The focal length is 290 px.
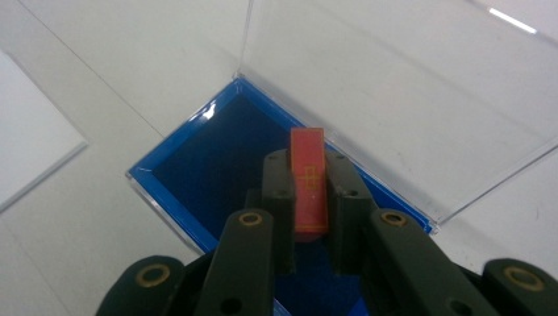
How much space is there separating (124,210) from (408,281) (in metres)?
0.152

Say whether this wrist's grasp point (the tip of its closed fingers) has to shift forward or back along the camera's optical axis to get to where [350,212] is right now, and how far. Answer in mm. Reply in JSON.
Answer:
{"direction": "back", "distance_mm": 37}

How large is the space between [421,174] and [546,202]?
0.068 metres

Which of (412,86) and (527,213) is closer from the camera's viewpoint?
(527,213)

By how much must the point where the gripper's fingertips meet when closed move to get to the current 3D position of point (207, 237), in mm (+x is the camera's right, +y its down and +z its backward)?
(-42, 31, -23)

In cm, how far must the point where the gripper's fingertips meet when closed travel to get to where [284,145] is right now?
4.5

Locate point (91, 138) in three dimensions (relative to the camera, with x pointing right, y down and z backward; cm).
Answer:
(-11.4, -1.1, -17.4)

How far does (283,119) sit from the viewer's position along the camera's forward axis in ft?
0.521

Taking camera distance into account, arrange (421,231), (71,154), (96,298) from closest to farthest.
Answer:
1. (421,231)
2. (96,298)
3. (71,154)

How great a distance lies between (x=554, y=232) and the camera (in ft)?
0.496

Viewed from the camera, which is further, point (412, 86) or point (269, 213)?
point (412, 86)

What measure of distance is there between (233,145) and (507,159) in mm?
160

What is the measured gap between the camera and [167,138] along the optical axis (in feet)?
0.508

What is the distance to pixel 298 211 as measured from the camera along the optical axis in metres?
0.088

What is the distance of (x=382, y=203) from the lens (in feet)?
0.465

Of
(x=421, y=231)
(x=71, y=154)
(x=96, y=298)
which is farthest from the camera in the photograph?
(x=71, y=154)

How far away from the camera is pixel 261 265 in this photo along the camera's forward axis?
0.184 feet

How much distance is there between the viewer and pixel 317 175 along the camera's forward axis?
0.301ft

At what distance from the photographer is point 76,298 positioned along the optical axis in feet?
0.459

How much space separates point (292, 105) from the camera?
0.183 meters

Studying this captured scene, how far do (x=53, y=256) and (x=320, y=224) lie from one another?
14.7 cm

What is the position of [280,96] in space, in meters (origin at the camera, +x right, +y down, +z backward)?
(0.002, -0.039, -0.185)

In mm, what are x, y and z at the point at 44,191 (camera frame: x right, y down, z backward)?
(-133, 19, -161)

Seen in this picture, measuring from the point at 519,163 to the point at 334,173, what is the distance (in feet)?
0.480

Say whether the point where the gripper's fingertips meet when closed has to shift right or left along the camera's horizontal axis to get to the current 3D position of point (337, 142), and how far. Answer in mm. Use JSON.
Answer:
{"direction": "right", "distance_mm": 27}

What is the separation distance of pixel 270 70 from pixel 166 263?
0.157m

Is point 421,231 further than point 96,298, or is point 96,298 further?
point 96,298
